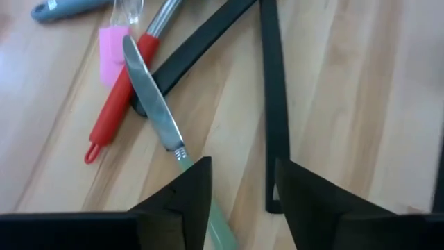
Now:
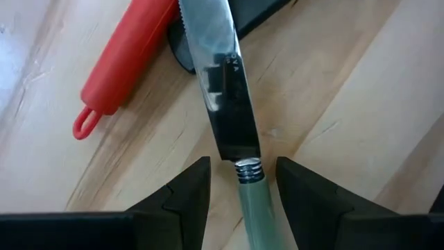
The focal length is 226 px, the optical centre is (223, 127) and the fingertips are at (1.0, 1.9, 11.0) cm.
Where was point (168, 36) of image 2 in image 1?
[130, 101]
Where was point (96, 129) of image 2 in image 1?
[96, 157]
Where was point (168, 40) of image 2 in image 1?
[131, 103]
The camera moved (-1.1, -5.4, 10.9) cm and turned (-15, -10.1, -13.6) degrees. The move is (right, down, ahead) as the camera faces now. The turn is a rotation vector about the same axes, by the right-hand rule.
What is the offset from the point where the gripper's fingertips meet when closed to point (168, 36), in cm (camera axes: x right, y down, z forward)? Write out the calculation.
In image 1: (130, 101)
Lens distortion: small
Without the rotation = (130, 101) rotated by (15, 10.1, 13.6) degrees = (184, 24)
Parallax in x = 184 − 168 = 16 px
Pixels from centre = 184 − 223 = -39 px
Depth = (focal length × move right − pixels from centre × move ahead) / parallax = (226 × (-1.1) − (-39) × 10.9) / 16 = (-248.6 − (-425.1)) / 16 = 176.5 / 16 = 11.0 cm
Right of the camera = (x − centre x) × depth / focal length = (168 − 223) × 11.0 / 226 = -2.7 cm
Down from the camera = (y − centre y) × depth / focal length = (36 − 127) × 11.0 / 226 = -4.4 cm
Offset = (right, down, depth) − fingertips = (-2.7, -4.4, 11.0) − (1.0, 1.9, 11.0) = (-3.7, -6.3, 0.0) cm
Between the fingers? no
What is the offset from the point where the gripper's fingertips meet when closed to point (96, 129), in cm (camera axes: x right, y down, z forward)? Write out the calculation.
In image 1: (96, 157)
Lens distortion: small
Without the rotation = (96, 157) rotated by (15, 10.1, 13.6) degrees = (146, 73)
Parallax in y = 73 − 129 = -56 px
Pixels from centre = 73 − 127 = -54 px
Depth = (focal length × move down − pixels from centre × move ahead) / parallax = (226 × (-5.4) − (-54) × 10.9) / (-56) = (-1220.4 − (-588.6)) / (-56) = -631.8 / (-56) = 11.3 cm
Right of the camera = (x − centre x) × depth / focal length = (96 − 223) × 11.3 / 226 = -6.4 cm
Down from the camera = (y − centre y) × depth / focal length = (129 − 127) × 11.3 / 226 = 0.1 cm
Offset = (right, down, depth) − fingertips = (-6.4, 0.1, 11.3) − (1.0, 1.9, 11.0) = (-7.4, -1.8, 0.3) cm
Between the fingers? no
